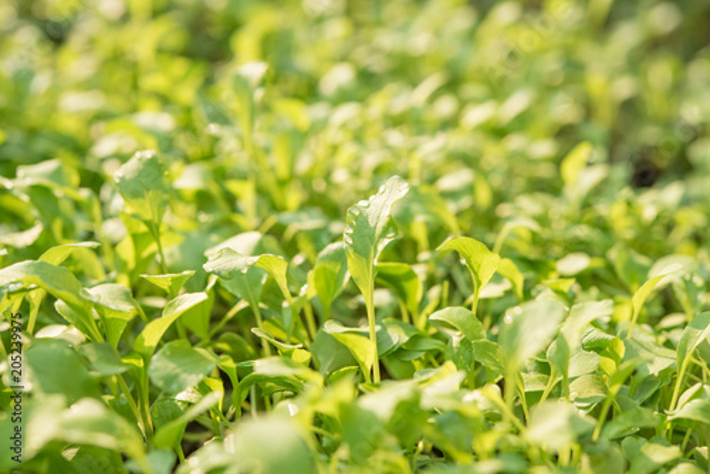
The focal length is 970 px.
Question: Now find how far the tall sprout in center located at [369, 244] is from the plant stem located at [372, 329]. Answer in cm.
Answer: 3.2

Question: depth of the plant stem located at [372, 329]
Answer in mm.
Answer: 359

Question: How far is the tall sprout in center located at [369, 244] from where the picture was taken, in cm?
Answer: 35.6

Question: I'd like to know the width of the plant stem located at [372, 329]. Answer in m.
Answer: 0.003

